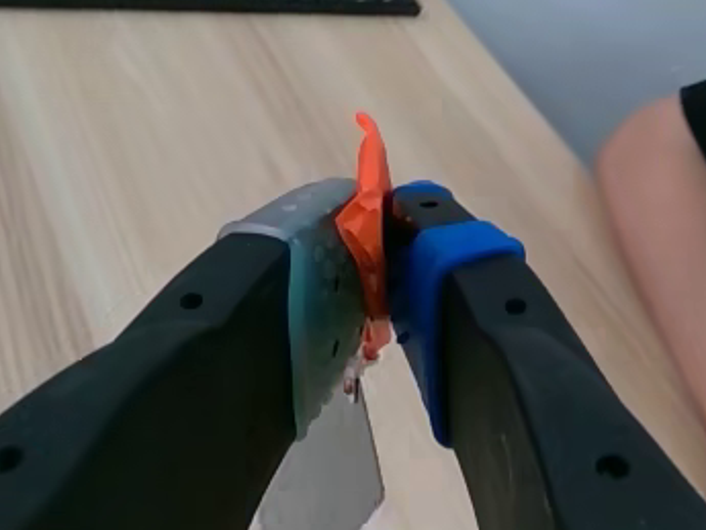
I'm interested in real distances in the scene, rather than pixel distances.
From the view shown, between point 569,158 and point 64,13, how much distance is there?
1.255 ft

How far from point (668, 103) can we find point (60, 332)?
0.43 metres

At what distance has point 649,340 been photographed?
0.52 meters

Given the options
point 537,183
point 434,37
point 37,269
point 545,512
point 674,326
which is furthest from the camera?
point 434,37

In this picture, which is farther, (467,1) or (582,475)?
(467,1)

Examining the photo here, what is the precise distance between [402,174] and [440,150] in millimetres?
48

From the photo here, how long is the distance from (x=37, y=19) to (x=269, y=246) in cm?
50.5

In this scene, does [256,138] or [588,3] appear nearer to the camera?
[256,138]

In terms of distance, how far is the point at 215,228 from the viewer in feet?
1.55

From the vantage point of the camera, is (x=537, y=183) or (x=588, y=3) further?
(x=588, y=3)

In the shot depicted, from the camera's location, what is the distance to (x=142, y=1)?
0.57 meters

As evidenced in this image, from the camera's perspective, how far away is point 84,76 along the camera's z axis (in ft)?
1.70

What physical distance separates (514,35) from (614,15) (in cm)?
10.5

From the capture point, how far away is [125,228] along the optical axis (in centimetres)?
45.5

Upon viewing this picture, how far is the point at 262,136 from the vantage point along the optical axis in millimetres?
534

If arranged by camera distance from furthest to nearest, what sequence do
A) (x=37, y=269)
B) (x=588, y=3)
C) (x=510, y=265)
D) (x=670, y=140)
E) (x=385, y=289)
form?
(x=588, y=3) → (x=670, y=140) → (x=37, y=269) → (x=385, y=289) → (x=510, y=265)

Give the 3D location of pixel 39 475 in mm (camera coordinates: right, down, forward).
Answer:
(-24, 16, 67)

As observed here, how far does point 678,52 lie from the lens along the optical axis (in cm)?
77.7

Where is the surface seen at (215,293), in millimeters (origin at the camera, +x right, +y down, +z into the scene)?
(-15, 3, 93)

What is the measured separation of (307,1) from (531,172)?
224mm

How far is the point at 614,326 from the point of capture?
0.52 metres

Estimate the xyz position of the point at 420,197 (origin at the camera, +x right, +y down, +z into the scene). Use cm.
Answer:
(1.0, -1.0, 11.9)

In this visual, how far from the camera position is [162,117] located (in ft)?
1.70
